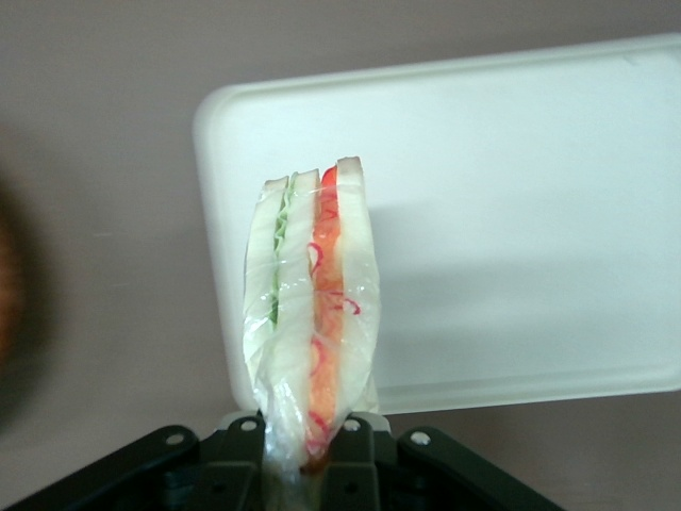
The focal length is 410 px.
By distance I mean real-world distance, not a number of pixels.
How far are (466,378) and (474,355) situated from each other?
0.021 meters

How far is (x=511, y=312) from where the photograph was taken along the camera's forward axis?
0.330 m

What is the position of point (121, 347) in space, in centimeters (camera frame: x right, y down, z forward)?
(-18.6, 7.2, 34.4)

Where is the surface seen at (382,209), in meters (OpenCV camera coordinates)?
(0.030, -0.040, 0.322)

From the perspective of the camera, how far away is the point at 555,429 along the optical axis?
1.126 ft

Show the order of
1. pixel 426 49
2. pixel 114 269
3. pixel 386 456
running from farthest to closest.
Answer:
pixel 114 269 > pixel 426 49 > pixel 386 456

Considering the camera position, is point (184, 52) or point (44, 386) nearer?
point (184, 52)

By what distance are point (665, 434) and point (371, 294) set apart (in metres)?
0.357

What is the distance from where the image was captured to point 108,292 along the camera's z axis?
338 millimetres

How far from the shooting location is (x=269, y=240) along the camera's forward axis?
148mm

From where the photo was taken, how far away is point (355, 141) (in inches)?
12.39

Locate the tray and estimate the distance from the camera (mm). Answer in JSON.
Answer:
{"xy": [511, 213], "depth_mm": 319}

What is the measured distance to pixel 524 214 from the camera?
0.319m

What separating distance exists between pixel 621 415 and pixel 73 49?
52.4cm

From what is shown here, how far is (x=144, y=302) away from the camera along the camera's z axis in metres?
0.339

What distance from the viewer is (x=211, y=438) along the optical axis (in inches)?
4.66

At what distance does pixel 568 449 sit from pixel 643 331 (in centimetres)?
11.6

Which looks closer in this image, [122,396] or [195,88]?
[195,88]

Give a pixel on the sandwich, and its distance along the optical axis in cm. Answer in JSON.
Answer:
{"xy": [311, 309], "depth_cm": 13.0}
